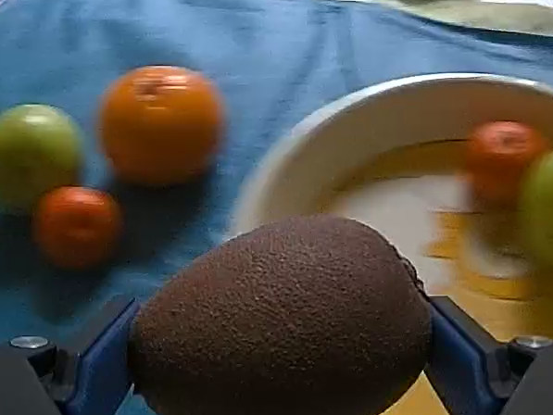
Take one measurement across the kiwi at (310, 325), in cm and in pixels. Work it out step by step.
True span ~ 5.7 cm
Opposite edges: (142, 396), (417, 281)
Apparent span = sqrt((417 - 142)**2 + (396 - 281)**2) = 298 px
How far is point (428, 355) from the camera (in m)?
0.126
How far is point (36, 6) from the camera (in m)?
0.460
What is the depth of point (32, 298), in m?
0.297
